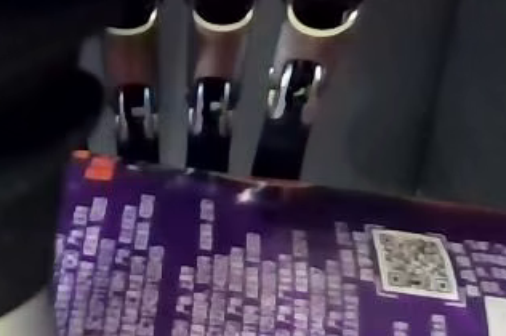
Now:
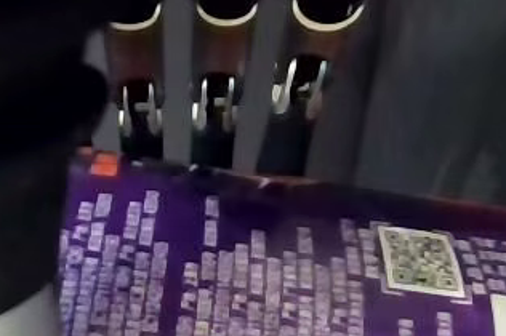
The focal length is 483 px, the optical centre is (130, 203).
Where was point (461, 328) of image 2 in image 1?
moved
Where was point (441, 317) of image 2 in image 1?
moved
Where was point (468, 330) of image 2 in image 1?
moved
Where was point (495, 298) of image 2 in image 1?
moved
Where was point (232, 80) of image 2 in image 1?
on the gripper
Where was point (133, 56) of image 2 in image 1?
on the gripper
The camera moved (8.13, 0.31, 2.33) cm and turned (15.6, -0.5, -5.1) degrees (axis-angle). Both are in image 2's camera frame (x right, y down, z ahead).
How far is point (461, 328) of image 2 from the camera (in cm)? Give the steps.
In image 1: it moved, so can't triangulate
Estimated depth: about 9.2 cm
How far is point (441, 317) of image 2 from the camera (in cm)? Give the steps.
In image 1: it moved, so can't triangulate
Estimated depth: about 9.2 cm
